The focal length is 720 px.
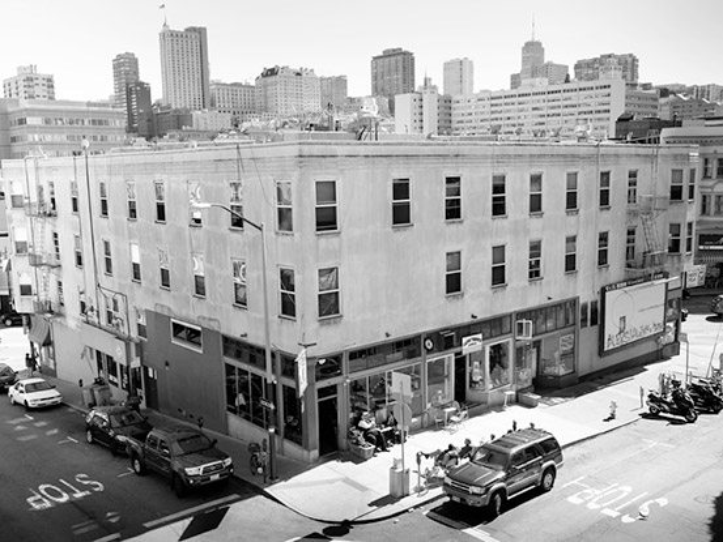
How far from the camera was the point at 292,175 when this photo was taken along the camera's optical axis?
2489 cm

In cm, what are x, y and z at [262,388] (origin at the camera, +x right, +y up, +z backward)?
(-384, -455, -2804)

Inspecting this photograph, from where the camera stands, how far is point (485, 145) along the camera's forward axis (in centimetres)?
3017

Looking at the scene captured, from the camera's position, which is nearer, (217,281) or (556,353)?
(217,281)

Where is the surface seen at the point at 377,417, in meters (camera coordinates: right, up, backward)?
(0.61, -5.68, -28.07)

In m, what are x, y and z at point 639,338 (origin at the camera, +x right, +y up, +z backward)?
(15.16, -3.70, -39.24)

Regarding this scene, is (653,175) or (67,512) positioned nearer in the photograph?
(67,512)

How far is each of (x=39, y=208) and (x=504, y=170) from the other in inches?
1137

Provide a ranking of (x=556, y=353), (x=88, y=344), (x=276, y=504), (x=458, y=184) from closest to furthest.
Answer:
(x=276, y=504), (x=458, y=184), (x=556, y=353), (x=88, y=344)

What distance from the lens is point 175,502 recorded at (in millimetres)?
24007

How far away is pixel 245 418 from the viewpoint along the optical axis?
2924 centimetres

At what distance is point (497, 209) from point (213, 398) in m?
14.7

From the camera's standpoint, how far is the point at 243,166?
2728 centimetres

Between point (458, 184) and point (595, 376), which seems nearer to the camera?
point (458, 184)

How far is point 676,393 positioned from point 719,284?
39.0 m

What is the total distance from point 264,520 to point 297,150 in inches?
471

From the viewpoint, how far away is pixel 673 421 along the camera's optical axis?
99.9 feet

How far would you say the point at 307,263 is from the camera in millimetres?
25262

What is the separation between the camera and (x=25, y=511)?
2407cm

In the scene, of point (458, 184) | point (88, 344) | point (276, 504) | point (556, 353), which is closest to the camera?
point (276, 504)

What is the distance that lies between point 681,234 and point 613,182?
6.84 metres

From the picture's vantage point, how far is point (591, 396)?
111 feet

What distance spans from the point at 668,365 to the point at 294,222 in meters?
25.3
